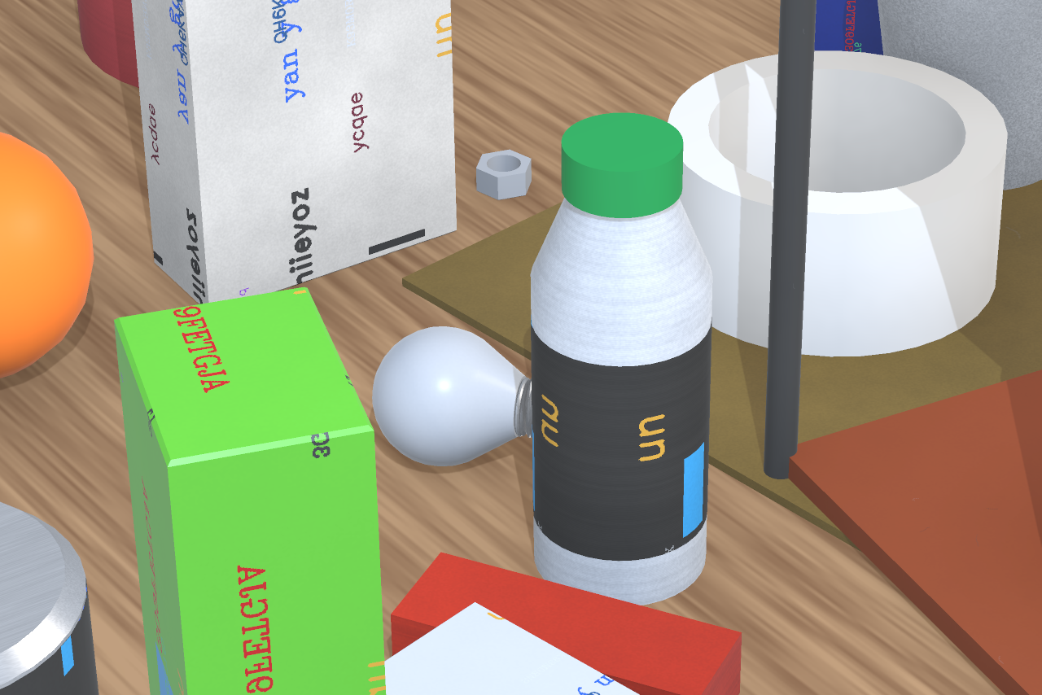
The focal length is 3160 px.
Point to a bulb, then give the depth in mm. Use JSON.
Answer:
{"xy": [449, 397], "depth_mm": 855}

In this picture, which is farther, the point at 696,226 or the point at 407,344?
the point at 696,226

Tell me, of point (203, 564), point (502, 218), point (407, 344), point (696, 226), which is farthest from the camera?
point (502, 218)

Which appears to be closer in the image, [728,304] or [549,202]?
[728,304]

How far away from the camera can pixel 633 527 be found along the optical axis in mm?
811

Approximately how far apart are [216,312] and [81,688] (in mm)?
133

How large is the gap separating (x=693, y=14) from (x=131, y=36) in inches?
7.82

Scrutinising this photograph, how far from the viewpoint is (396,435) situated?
0.864 metres

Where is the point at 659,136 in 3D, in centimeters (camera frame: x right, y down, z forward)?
(3.4, -5.2, 77.8)

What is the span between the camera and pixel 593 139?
2.550 feet

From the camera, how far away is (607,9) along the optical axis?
1116 mm

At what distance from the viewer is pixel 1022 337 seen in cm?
92.7

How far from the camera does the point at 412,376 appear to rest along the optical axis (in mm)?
858

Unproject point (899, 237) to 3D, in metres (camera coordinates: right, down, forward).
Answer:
(0.108, -0.031, 0.900)

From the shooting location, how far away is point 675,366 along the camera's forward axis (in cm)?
78.9

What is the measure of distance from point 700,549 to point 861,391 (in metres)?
0.097

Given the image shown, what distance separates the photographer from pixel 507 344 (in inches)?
36.64

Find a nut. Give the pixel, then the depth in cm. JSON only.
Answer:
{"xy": [504, 174], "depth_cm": 100.1}

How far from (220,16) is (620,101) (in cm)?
19.9
